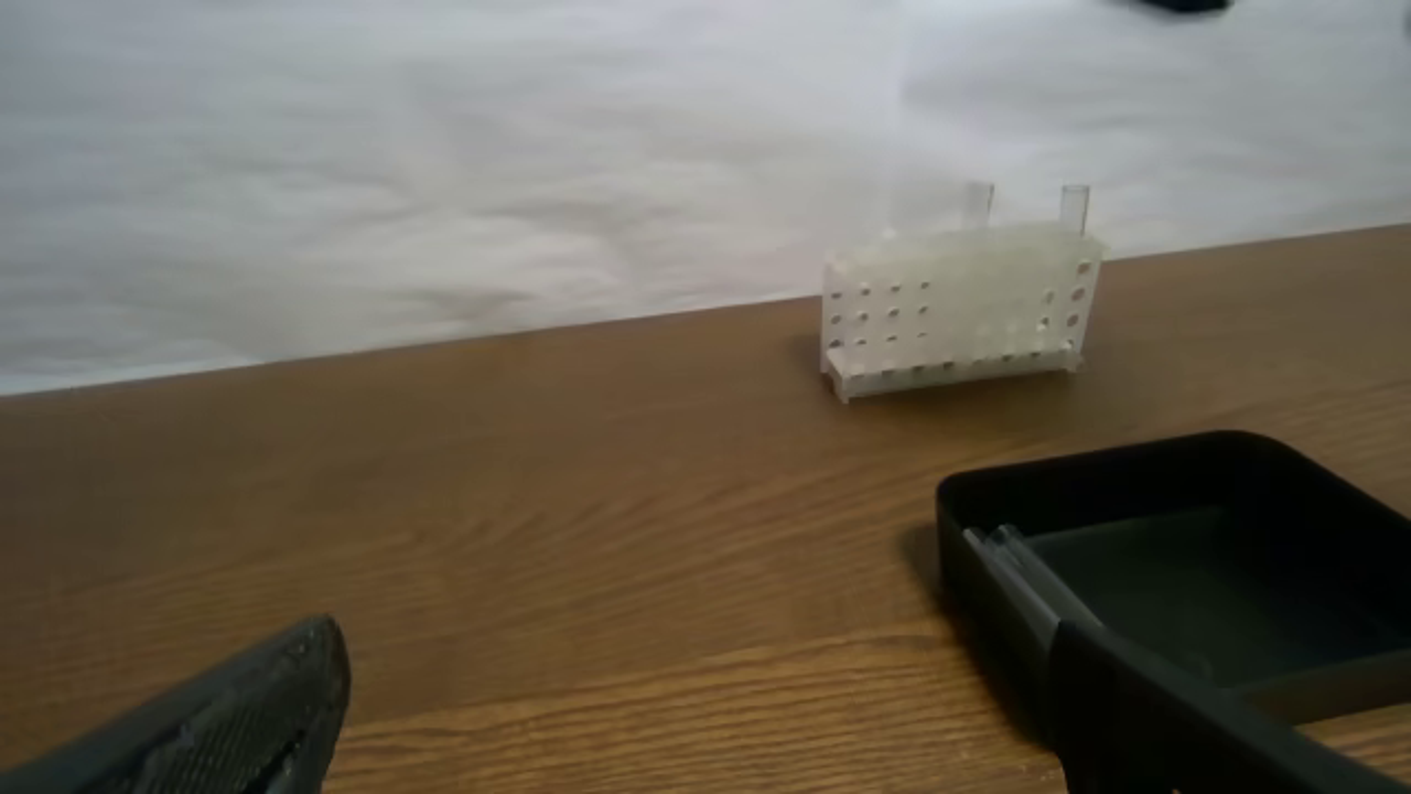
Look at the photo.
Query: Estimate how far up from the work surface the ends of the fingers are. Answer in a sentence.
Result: The tips are 0.173 metres up.
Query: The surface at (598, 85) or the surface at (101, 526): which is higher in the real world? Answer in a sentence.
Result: It's the surface at (598, 85).
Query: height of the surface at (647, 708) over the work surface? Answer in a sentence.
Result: It's 0.000 metres up.
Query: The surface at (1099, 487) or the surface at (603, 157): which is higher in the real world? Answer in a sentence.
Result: It's the surface at (603, 157).
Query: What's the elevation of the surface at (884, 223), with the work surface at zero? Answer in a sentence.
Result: Its height is 0.061 metres.
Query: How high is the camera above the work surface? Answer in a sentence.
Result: It's 0.253 metres up.
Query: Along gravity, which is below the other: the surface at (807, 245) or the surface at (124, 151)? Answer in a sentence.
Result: It's the surface at (807, 245).
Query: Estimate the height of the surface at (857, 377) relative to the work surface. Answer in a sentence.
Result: It's 0.015 metres up.
